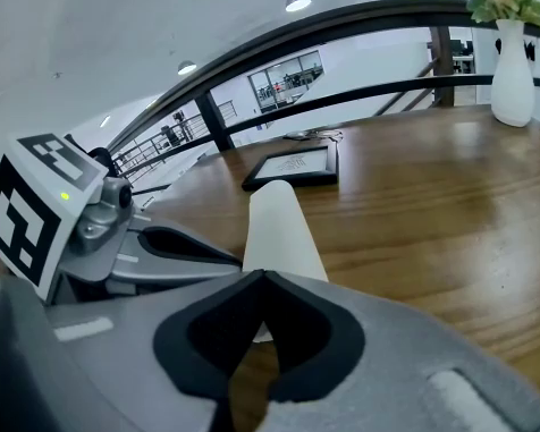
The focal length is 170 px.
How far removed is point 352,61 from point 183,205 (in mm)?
1953

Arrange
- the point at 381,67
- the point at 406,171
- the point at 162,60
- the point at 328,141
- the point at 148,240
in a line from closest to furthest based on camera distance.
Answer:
1. the point at 148,240
2. the point at 406,171
3. the point at 328,141
4. the point at 381,67
5. the point at 162,60

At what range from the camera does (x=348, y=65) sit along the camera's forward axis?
120.6 centimetres

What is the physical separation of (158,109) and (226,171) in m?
0.512

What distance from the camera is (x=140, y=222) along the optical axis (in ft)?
0.424

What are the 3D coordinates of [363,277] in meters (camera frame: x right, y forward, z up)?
(0.073, 0.126, -0.050)

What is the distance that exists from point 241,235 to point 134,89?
18.396ft

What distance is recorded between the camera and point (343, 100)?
0.405 m

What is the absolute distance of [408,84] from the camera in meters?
0.312

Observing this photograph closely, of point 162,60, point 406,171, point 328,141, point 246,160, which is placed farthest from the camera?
point 162,60

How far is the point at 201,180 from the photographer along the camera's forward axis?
1.308 ft

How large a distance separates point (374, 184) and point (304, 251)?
0.437 feet

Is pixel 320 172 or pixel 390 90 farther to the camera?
pixel 390 90

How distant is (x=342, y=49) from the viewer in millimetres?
3500

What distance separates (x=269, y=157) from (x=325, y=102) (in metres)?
0.284

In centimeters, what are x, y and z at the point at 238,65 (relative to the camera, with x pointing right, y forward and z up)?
(-9.1, 38.3, 44.1)

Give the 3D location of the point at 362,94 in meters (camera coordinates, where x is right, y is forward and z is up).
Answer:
(0.267, 0.376, 0.332)

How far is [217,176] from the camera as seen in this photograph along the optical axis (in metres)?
0.387

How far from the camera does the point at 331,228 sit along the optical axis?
0.172m

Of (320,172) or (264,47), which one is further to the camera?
(264,47)

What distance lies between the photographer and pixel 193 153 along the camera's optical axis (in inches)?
167.70

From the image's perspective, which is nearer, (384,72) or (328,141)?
(328,141)

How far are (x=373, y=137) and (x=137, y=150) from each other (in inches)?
217.84
